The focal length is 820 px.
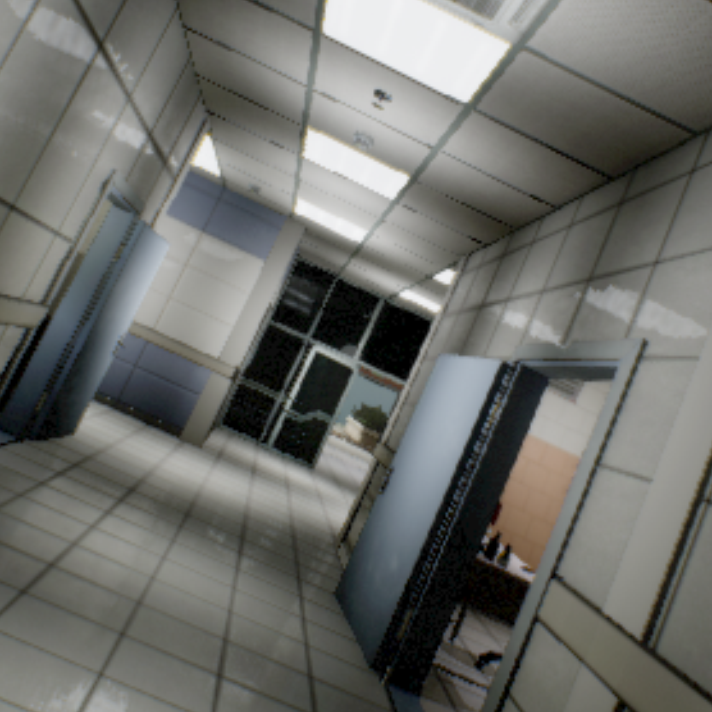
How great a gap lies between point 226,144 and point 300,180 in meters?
0.87

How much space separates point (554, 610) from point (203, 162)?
810 centimetres

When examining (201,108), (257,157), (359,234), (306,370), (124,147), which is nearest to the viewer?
(124,147)

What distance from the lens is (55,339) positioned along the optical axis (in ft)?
22.5

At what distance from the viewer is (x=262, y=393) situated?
14538mm

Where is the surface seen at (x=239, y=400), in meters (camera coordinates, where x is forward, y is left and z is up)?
(14.49, 2.01, -0.69)

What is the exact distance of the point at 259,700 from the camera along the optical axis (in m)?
4.06

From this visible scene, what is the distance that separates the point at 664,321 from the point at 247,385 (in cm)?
1154

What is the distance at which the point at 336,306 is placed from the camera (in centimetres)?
1465

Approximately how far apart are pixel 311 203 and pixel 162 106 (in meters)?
3.58

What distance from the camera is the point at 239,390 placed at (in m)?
14.5

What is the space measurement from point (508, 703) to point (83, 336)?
15.9 ft

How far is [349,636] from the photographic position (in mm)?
5747

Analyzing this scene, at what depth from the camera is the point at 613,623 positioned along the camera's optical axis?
277 centimetres

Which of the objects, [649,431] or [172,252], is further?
[172,252]

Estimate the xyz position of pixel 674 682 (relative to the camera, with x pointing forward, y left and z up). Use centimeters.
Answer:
(234, -88, -88)

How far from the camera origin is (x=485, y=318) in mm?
6652

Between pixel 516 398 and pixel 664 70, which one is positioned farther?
pixel 516 398

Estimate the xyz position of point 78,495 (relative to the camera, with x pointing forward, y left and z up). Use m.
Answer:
(6.09, 1.98, -0.96)

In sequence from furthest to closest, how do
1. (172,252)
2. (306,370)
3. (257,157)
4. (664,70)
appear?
(306,370) > (172,252) > (257,157) > (664,70)

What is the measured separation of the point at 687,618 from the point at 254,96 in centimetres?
519

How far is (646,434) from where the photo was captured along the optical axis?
318 cm

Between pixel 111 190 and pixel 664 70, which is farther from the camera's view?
pixel 111 190
